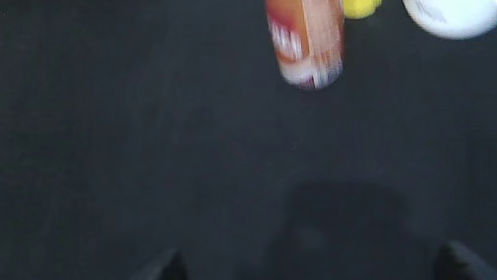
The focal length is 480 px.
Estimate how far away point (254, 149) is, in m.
0.373
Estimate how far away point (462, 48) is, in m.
0.394
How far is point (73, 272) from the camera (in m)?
0.352
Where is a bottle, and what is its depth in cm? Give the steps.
Pixel: (305, 7)
Edges: (269, 25), (342, 25)
Span in the image = 342 - 269 = 73 px
Physical span ≈ 5.3 cm
Distance = focal length · physical span / span in the image = 480 · 5.3 / 73 = 34.8 cm
